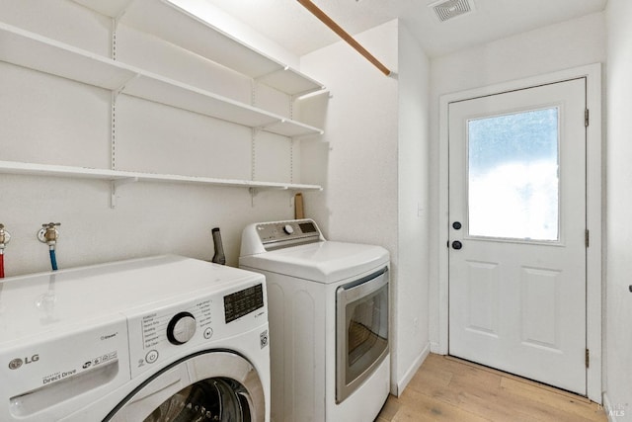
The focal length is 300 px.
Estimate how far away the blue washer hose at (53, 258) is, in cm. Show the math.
Edge pixels: (51, 245), (54, 270)
Physical span ≈ 10.0 cm
Span in pixels = √((54 − 51)² + (270 − 245)²) = 25 px
Depth = focal length × physical span / span in pixels = 300 × 10.0 / 25 = 120.0 cm
